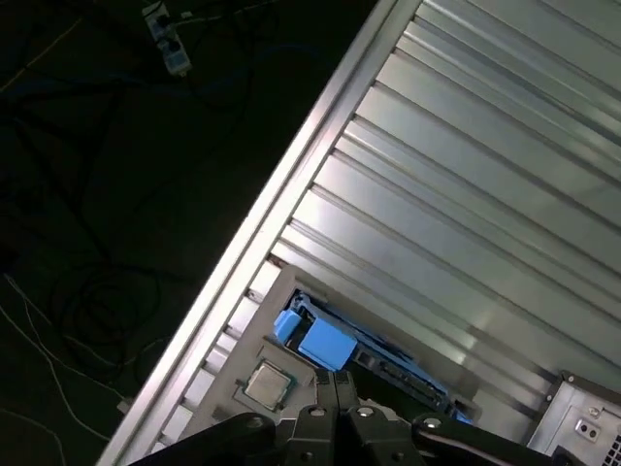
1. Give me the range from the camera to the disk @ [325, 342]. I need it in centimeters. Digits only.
20.9
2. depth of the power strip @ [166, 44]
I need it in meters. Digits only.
1.195
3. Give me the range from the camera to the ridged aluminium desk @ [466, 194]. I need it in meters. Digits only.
0.376
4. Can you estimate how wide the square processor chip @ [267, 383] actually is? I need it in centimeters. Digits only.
3.5
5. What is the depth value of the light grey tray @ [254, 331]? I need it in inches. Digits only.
14.1
